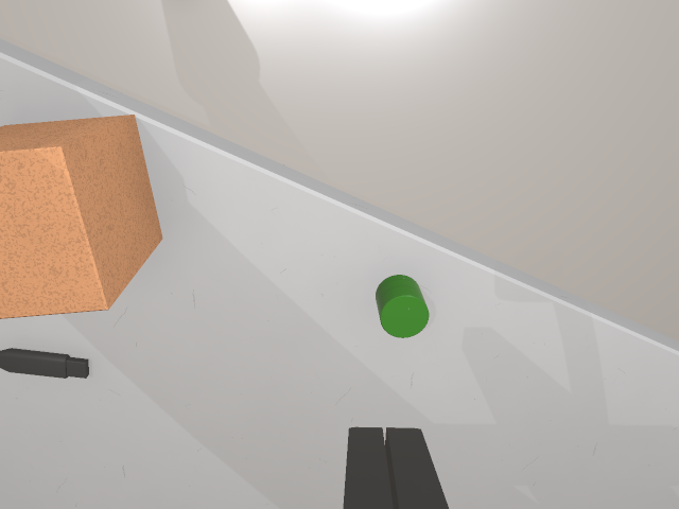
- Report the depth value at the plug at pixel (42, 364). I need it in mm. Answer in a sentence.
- Relative to the camera, the plug at pixel (42, 364) sits at a depth of 319 mm.
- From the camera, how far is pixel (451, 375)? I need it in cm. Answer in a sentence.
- Pixel (451, 375) has a depth from the camera of 34.2 cm.
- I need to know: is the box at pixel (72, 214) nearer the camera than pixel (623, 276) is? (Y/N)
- Y
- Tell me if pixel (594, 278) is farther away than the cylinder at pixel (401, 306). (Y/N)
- Y
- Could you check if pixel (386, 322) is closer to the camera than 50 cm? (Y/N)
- Y
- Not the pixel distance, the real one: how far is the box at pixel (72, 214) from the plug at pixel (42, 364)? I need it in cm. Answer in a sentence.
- Going straight from the box at pixel (72, 214) to the plug at pixel (42, 364) covers 16.4 cm.
